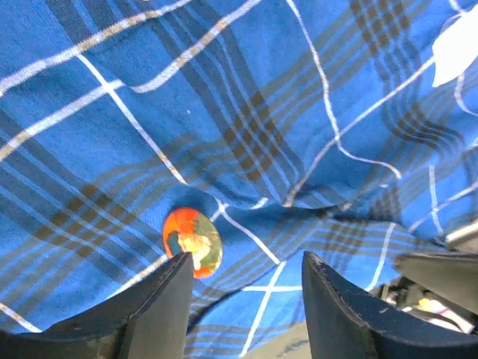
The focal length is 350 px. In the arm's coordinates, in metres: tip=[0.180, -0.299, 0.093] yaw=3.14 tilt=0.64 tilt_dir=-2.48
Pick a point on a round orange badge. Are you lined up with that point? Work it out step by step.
Round orange badge: pixel (188, 232)
Where the gripper would land, going straight down: (182, 196)
Offset right in the image ≈ -0.003 m
Offset up in the image ≈ -0.017 m
Image right, in the arm's axes = (cos(yaw), sin(yaw)) = (cos(3.14), sin(3.14)) = (-1.000, 0.002)
Image up, in the arm's axes = (-sin(yaw), cos(yaw)) = (-0.002, -1.000)
Move = offset right × image right + offset up × image up = -0.003 × (-1.000, 0.002) + (-0.017) × (-0.002, -1.000) = (0.003, 0.017) m
Goal = tip + move = (0.180, -0.299) + (0.003, 0.017) = (0.183, -0.282) m
Distance to move = √(0.003² + 0.017²) = 0.017 m
Lined up (within 0.02 m)? 0.017 < 0.02, so yes
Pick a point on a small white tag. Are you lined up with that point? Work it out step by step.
Small white tag: pixel (460, 44)
Where the gripper would land, going straight down: (182, 196)
Offset right in the image ≈ 0.215 m
Offset up in the image ≈ 0.076 m
Image right, in the arm's axes = (cos(yaw), sin(yaw)) = (cos(3.14), sin(3.14)) = (-1.000, 0.002)
Image up, in the arm's axes = (-sin(yaw), cos(yaw)) = (-0.002, -1.000)
Move = offset right × image right + offset up × image up = 0.215 × (-1.000, 0.002) + 0.076 × (-0.002, -1.000) = (-0.215, -0.076) m
Goal = tip + move = (0.180, -0.299) + (-0.215, -0.076) = (-0.035, -0.375) m
Distance to move = √((-0.215)² + (-0.076)²) = 0.228 m
Lined up (within 0.02 m)? 0.228 ≥ 0.02, so no
